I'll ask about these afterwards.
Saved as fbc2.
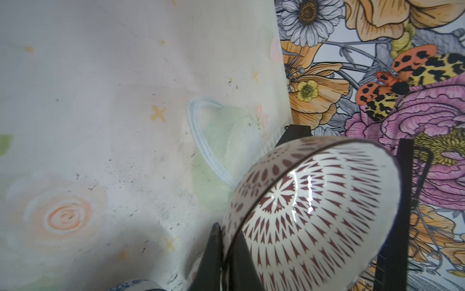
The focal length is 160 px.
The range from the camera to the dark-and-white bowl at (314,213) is 13.3 centimeters.
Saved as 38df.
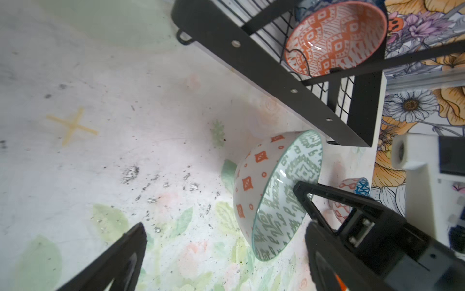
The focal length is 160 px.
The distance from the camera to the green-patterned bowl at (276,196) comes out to 19.8 centimeters.
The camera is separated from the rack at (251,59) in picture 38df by 17.0 centimeters.
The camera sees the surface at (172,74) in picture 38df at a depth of 17.8 centimeters.
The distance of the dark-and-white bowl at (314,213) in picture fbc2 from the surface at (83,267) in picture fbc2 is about 24.3 centimeters.
